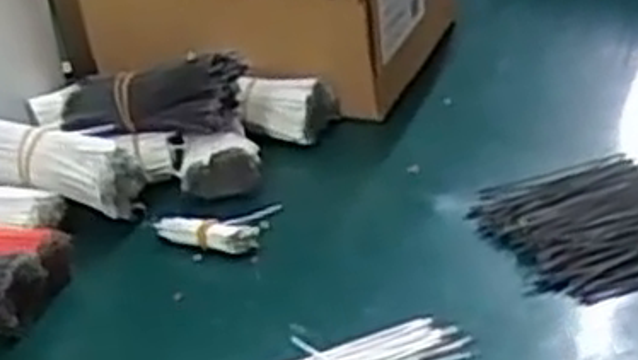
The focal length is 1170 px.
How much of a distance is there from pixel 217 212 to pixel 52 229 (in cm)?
8.1

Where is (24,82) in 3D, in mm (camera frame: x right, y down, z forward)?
(-195, -64, 770)

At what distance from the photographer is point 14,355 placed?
1.662 ft

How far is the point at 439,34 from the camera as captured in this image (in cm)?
75.8

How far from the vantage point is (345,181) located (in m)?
0.624

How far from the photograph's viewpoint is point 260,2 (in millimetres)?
656

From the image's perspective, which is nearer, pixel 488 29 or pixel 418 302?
pixel 418 302

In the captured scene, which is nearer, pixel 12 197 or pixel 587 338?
pixel 587 338

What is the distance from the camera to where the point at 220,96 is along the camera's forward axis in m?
0.606

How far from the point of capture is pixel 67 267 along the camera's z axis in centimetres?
55.4

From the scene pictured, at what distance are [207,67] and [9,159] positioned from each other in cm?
11.1

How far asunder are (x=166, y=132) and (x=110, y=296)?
0.106 metres

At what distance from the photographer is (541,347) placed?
0.486 m

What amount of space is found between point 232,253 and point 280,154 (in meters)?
0.093

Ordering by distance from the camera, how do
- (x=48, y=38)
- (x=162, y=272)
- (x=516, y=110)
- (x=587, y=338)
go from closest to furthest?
(x=587, y=338)
(x=162, y=272)
(x=516, y=110)
(x=48, y=38)

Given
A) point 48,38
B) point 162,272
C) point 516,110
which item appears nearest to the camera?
point 162,272

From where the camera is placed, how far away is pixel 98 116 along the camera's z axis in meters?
0.622

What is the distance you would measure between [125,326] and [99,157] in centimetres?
9.6

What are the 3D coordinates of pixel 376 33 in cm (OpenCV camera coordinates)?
(3.2, -8.3, 65.6)

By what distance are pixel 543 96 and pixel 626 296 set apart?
0.217 metres

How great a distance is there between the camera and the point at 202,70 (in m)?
0.600

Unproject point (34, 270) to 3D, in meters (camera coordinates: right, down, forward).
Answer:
(-0.129, 0.041, 0.531)

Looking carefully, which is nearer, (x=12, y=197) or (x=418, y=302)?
(x=418, y=302)
